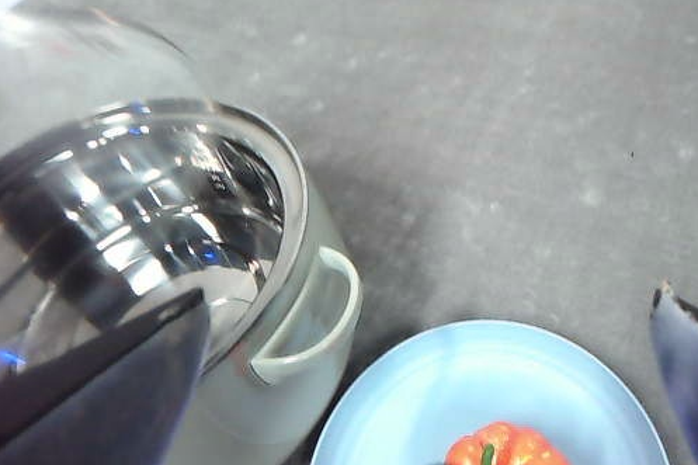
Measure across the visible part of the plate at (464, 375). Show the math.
True size ≈ 18.4 cm
Edges: (327, 421), (649, 421)
Size in pixels = 649 - 327 = 322 px
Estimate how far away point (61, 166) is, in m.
0.399
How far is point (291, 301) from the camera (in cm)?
31.7
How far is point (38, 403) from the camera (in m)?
0.082
